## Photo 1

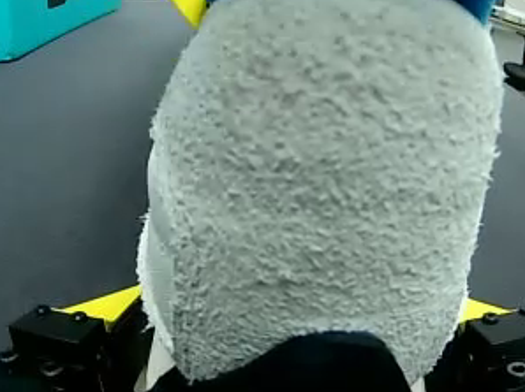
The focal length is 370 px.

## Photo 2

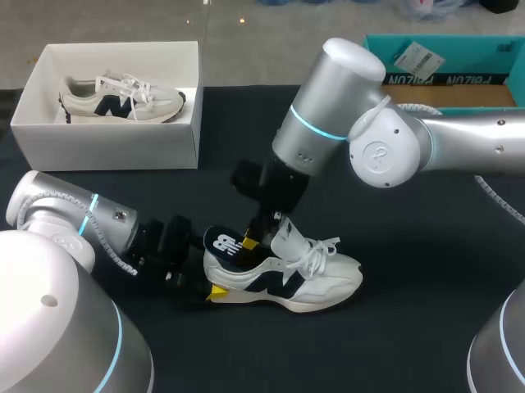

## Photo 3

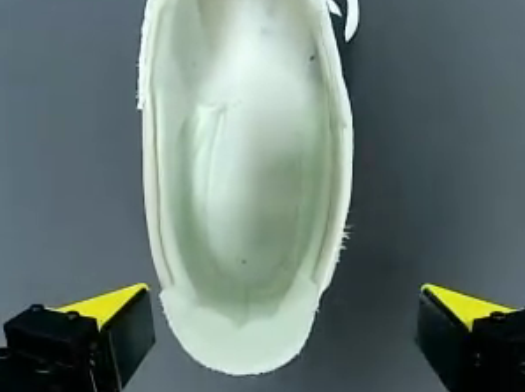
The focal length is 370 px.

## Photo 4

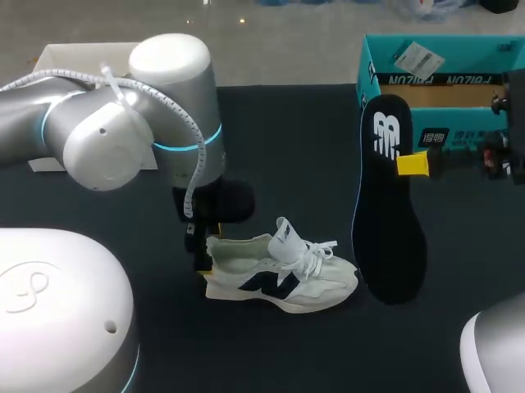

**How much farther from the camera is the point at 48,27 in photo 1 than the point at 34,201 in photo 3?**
21.3 cm

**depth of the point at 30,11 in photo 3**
20.6 cm

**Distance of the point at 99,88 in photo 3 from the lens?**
21.1 cm

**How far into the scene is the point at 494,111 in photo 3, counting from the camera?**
21.7 cm

